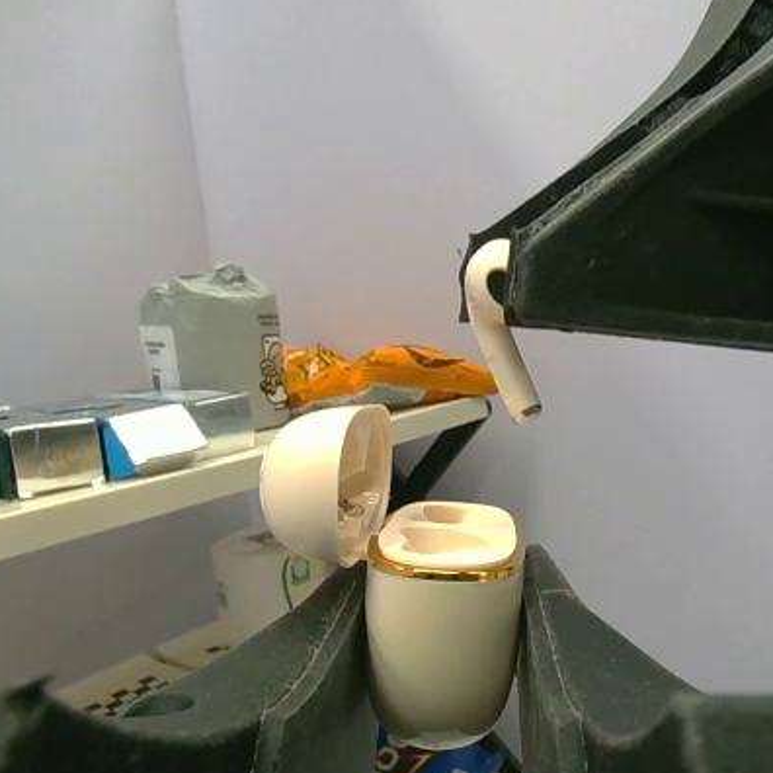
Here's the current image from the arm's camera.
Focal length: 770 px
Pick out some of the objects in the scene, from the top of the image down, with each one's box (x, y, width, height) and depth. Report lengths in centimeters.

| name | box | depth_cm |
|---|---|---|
| gray paper package | [141, 264, 148, 165] | 60.3 |
| orange snack bag | [285, 346, 211, 66] | 69.4 |
| white paper roll | [211, 527, 121, 115] | 67.3 |

